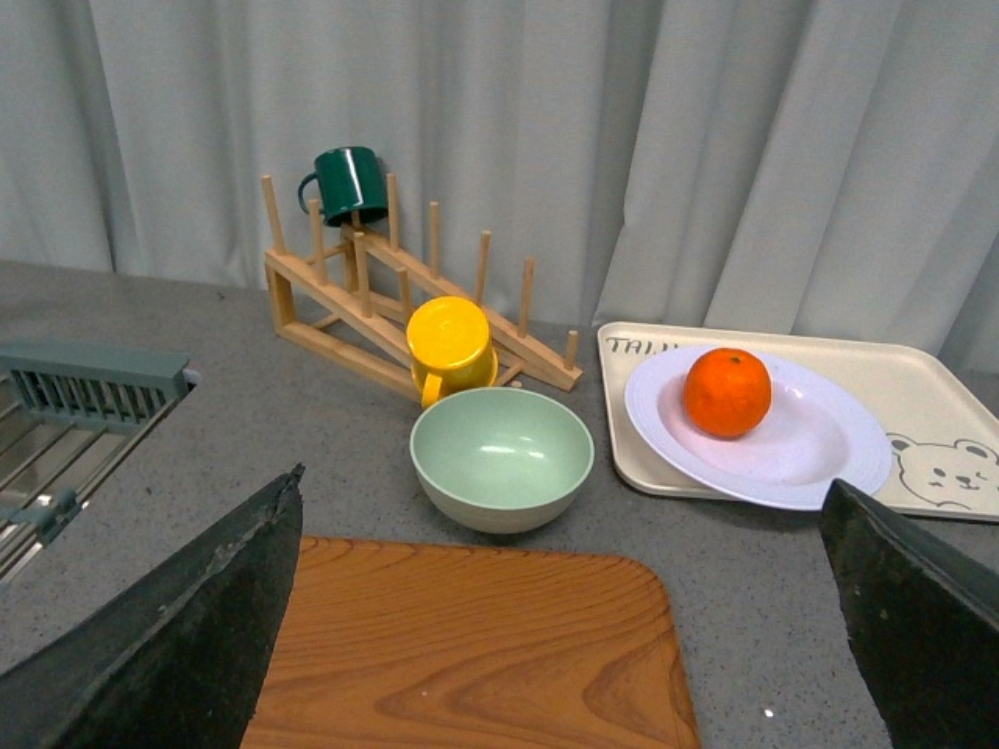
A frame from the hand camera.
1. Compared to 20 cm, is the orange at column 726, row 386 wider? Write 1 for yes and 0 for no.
0
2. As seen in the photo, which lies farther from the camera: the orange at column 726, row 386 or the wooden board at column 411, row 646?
orange
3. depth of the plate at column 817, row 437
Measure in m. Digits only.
0.581
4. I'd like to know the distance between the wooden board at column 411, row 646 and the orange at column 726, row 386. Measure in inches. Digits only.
13.0
